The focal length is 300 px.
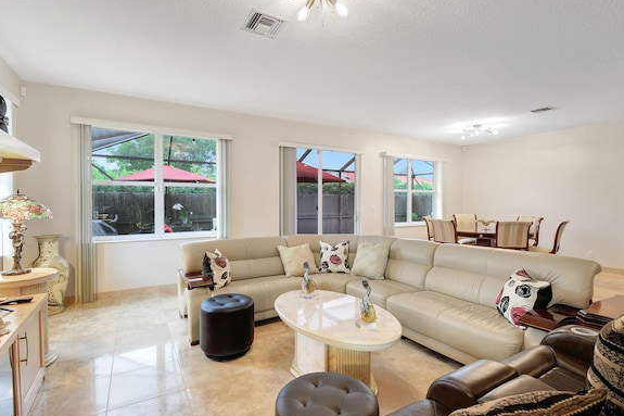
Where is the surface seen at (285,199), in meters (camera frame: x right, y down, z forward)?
(-0.48, -0.16, 5.57)

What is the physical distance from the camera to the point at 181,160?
4813 mm

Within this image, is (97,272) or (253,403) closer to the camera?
(253,403)

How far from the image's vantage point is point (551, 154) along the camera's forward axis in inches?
250

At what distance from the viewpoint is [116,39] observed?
276cm

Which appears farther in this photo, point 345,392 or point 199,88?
point 199,88

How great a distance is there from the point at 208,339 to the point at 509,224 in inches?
177

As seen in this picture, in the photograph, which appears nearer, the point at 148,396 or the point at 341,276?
the point at 148,396

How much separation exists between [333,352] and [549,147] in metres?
6.83

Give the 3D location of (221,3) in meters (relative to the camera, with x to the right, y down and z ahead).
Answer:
(-0.67, -1.53, 2.25)

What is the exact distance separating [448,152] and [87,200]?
771cm

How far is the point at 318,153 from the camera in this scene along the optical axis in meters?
6.10

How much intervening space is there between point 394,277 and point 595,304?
5.84 ft

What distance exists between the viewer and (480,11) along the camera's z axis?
230cm

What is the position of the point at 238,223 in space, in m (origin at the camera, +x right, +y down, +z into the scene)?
(-1.25, 0.25, 5.16)

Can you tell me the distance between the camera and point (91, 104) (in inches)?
161

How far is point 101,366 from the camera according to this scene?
2521 millimetres

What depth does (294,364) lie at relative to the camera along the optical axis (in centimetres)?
245

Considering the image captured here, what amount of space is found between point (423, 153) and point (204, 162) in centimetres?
520

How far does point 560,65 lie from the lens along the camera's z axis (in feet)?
10.5

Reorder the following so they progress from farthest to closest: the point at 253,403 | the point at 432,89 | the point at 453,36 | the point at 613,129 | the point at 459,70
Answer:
the point at 613,129
the point at 432,89
the point at 459,70
the point at 453,36
the point at 253,403

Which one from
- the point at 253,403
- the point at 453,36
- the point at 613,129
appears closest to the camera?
the point at 253,403

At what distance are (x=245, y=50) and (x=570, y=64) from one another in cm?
339
